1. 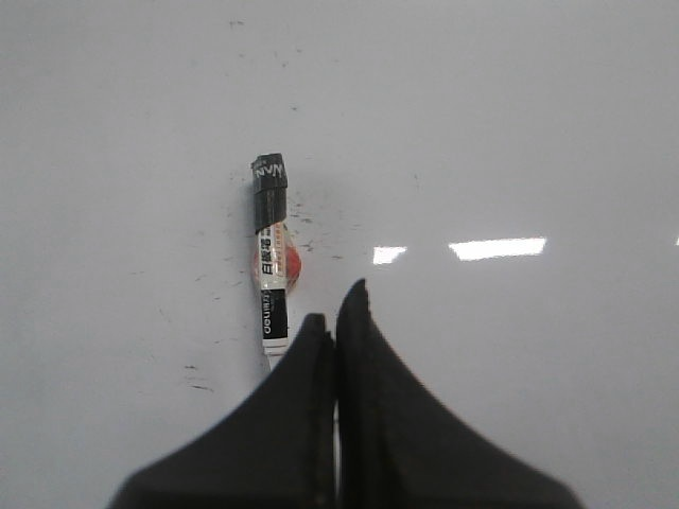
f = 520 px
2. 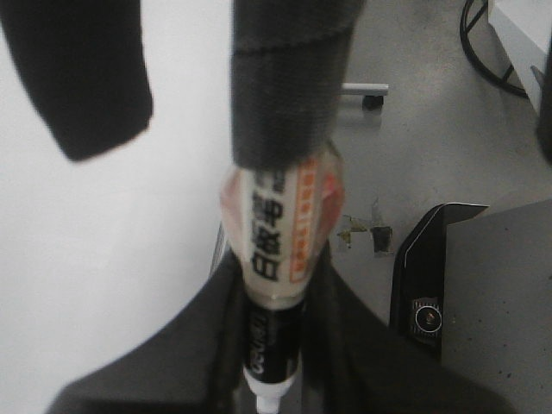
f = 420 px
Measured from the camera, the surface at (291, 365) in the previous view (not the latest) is 9.7 centimetres away.
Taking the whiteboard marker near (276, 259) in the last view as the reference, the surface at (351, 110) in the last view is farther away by 115.0 centimetres.
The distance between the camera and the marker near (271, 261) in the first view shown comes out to 30.0 centimetres.
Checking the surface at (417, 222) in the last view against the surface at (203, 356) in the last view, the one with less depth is the surface at (203, 356) in the last view.
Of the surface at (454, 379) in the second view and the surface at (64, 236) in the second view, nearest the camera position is the surface at (454, 379) in the second view.
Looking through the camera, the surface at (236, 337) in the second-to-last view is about 32.2 centimetres away.
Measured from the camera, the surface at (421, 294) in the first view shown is 32.5 centimetres away.
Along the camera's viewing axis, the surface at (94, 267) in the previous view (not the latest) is 32.4 centimetres out.
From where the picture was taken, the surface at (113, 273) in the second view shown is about 33.5 centimetres away.
